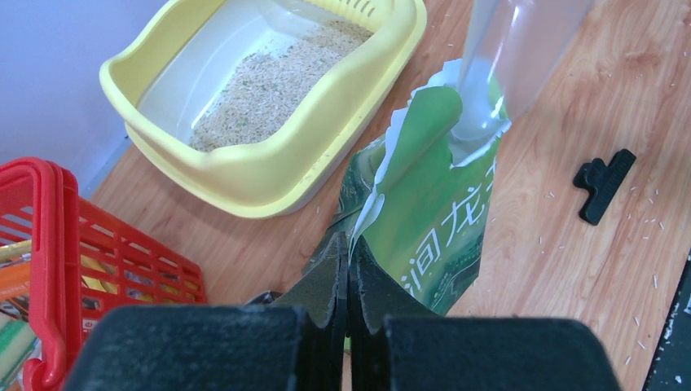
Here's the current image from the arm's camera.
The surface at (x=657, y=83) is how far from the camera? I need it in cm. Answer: 43.7 cm.
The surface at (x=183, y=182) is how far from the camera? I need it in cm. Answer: 39.0 cm.
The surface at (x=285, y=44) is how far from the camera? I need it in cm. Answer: 54.6 cm.
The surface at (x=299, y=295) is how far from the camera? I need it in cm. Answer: 8.4 cm.
